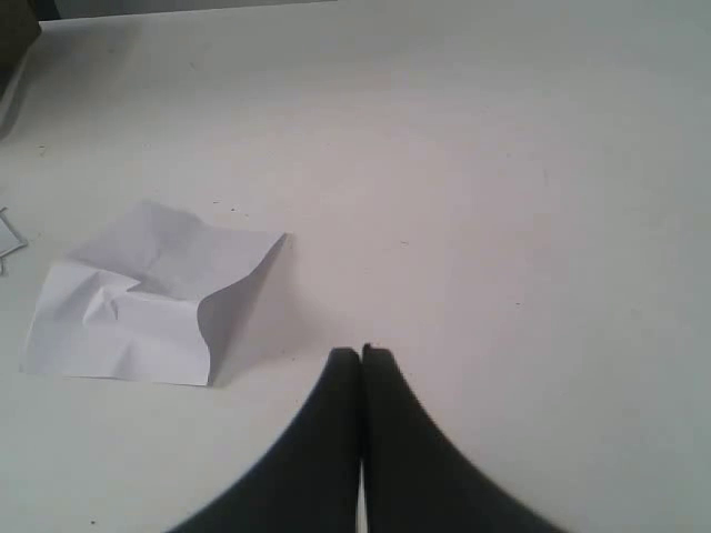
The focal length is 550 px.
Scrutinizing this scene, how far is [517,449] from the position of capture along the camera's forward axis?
245 millimetres

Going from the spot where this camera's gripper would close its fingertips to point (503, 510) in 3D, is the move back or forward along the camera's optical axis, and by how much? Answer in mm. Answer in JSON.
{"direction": "back", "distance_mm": 57}

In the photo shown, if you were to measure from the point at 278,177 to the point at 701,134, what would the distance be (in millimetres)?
322

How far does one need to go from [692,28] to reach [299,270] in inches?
19.45

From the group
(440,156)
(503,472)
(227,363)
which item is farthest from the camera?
(440,156)

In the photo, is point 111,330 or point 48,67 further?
point 48,67

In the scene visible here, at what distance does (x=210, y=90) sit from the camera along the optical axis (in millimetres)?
512

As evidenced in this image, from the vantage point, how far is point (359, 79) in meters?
0.514

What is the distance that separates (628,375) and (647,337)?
29 mm

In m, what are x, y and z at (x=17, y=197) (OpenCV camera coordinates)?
(-0.246, -0.033, 0.405)

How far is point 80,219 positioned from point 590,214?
0.343 m

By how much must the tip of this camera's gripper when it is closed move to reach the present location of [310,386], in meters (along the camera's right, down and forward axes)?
(-0.023, 0.041, 0.154)

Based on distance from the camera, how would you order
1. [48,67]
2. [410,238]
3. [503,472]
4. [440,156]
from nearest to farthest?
1. [503,472]
2. [410,238]
3. [440,156]
4. [48,67]

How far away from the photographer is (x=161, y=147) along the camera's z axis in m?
0.443

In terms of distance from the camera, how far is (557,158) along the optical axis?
15.95 inches

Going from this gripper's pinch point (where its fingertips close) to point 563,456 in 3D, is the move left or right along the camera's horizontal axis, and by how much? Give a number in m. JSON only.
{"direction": "right", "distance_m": 0.090}

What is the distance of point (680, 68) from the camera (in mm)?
497

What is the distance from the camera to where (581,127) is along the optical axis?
0.434m

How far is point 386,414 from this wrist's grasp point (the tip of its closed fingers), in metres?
0.033

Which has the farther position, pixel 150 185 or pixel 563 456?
pixel 150 185

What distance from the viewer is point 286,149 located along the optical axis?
1.419ft

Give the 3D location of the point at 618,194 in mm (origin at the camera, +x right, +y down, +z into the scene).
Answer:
(178, -32, 370)

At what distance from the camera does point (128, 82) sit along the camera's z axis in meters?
0.532

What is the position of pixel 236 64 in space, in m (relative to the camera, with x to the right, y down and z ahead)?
(-0.117, -0.177, 0.548)

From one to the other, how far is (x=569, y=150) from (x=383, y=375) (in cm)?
36.0

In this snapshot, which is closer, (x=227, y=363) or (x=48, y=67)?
(x=227, y=363)
